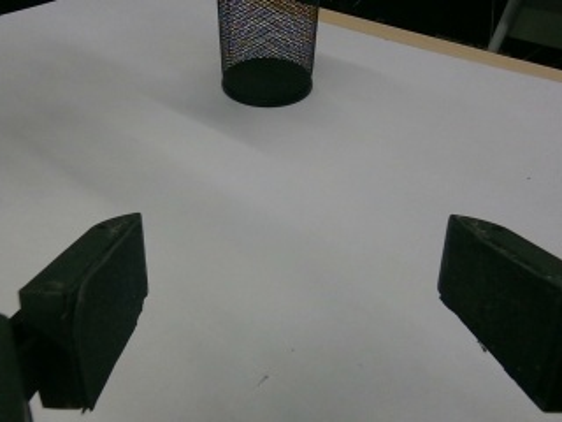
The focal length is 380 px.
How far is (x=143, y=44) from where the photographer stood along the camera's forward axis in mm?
405

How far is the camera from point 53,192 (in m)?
0.243

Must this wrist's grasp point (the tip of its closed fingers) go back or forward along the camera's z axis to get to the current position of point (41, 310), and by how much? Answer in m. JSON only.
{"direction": "back", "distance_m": 0.053}

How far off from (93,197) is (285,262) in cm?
13.3

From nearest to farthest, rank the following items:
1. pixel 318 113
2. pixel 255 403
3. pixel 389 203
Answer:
pixel 255 403 < pixel 389 203 < pixel 318 113

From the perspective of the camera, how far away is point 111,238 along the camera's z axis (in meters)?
0.079

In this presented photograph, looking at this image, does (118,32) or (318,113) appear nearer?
(318,113)

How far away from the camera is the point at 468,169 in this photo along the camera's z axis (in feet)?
0.909

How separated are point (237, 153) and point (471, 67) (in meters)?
0.265

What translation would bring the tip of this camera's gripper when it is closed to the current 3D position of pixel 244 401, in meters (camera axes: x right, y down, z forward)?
(-0.018, 0.075, 0.049)

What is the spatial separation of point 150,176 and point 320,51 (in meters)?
0.243

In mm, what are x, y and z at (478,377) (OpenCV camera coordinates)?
(88, 74, 175)

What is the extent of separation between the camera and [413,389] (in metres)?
0.170

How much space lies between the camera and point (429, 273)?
0.699 ft

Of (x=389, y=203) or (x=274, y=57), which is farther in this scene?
(x=274, y=57)

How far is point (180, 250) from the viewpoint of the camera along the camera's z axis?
0.215 m

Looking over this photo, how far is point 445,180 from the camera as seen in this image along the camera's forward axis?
0.268 m

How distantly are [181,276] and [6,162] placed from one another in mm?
170

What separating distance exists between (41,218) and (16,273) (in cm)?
4.0

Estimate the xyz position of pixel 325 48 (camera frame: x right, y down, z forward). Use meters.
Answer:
(0.047, -0.174, 0.411)

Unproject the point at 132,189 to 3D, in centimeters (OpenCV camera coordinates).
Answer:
(-9.9, -1.5, 24.8)

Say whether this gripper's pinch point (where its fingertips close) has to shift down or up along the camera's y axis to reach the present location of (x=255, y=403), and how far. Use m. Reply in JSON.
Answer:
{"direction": "down", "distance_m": 0.075}

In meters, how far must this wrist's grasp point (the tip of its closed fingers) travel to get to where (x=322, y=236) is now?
0.118

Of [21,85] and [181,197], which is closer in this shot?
[181,197]

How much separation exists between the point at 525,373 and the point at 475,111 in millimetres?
306

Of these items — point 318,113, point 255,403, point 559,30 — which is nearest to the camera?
point 255,403

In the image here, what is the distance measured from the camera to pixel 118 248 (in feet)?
0.255
